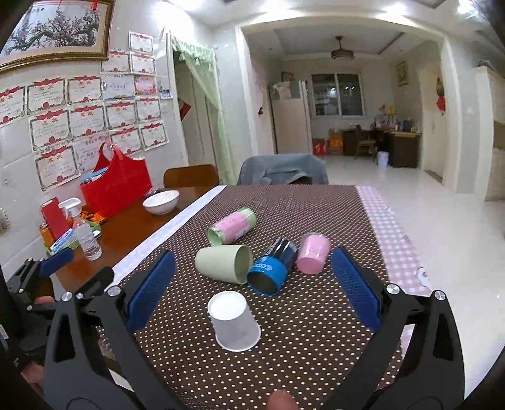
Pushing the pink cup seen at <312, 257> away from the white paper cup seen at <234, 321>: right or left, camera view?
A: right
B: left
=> A
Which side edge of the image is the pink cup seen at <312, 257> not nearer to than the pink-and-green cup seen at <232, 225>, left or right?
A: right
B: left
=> B
